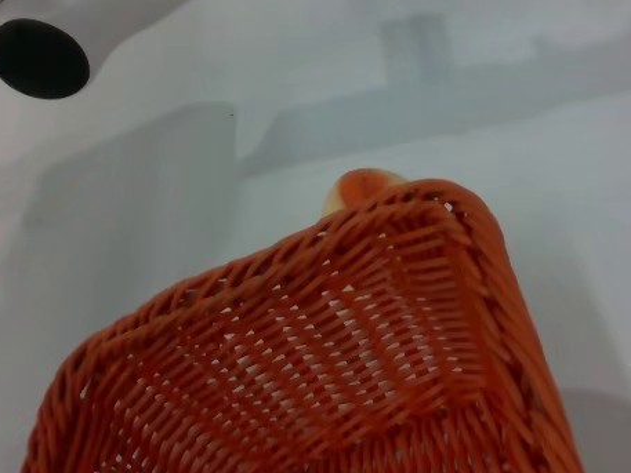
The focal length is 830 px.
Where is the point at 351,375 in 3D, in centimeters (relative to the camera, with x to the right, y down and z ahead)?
(1.5, 5.9, 35.5)

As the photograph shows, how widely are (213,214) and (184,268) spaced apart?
0.133ft

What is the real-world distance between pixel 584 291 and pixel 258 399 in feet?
0.527

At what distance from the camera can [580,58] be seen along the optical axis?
504mm

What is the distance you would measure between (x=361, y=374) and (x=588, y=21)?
1.002ft

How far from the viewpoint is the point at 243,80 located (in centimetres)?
57.5

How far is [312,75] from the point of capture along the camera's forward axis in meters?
0.560

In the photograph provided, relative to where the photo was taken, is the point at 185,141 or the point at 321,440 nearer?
the point at 321,440

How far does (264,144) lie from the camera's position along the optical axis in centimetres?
52.4

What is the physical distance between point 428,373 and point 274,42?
12.75 inches

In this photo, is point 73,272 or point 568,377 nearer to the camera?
point 568,377

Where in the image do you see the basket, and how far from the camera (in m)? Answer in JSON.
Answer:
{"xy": [340, 390], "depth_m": 0.358}

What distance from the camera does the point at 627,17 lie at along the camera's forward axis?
0.520 m

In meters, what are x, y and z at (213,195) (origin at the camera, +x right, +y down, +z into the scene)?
(-0.061, -0.025, 0.503)

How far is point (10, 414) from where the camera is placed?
0.429 metres

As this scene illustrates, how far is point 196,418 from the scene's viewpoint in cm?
34.8

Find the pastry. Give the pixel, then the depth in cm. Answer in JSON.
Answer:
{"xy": [359, 186], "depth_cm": 42.4}

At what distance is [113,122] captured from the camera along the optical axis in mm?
579
